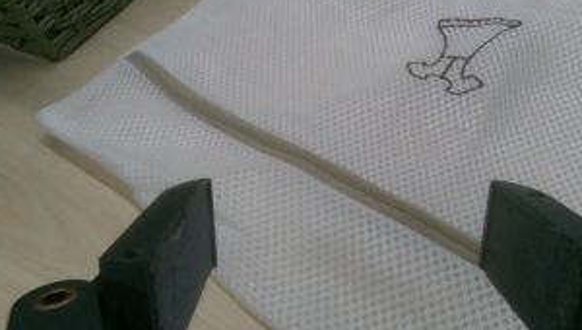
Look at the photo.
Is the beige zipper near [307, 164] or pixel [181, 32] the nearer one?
The beige zipper near [307, 164] is in front.
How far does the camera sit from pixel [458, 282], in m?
Somewhere near 0.179 m.
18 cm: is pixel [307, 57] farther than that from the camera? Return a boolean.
true
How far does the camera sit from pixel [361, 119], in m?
The camera is 0.237 m from pixel [361, 119].
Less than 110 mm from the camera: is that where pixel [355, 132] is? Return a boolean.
false
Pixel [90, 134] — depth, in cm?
26.3 cm, roughly.
